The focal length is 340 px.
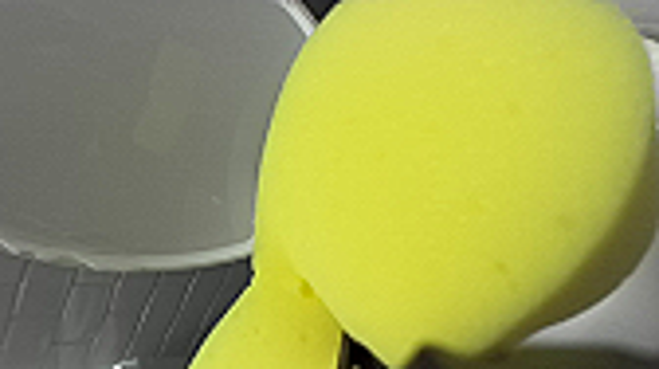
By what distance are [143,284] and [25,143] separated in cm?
51.3

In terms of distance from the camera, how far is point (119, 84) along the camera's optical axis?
0.35 m

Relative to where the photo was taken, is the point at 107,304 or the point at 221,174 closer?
the point at 221,174

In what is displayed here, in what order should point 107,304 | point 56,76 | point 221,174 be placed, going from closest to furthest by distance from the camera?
point 56,76
point 221,174
point 107,304

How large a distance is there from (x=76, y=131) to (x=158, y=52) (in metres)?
0.12

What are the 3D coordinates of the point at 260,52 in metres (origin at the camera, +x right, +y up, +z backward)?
(-0.068, 0.155, -0.394)

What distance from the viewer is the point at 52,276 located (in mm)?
635

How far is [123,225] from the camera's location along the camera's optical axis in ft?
1.26

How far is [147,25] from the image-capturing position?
1.145 feet

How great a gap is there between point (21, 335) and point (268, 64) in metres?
0.72

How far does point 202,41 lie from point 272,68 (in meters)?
0.08

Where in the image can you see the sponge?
[460, 170]

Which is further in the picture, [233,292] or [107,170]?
[233,292]

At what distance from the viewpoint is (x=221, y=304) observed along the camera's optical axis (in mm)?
905

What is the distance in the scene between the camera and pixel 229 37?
38.1 cm

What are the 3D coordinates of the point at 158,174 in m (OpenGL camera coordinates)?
(-0.184, 0.015, -0.390)

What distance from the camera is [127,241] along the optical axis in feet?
1.27

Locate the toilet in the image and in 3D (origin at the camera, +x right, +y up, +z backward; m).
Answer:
[127,127], at (-0.204, 0.064, -0.362)

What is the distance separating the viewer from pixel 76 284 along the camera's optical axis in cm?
66.8
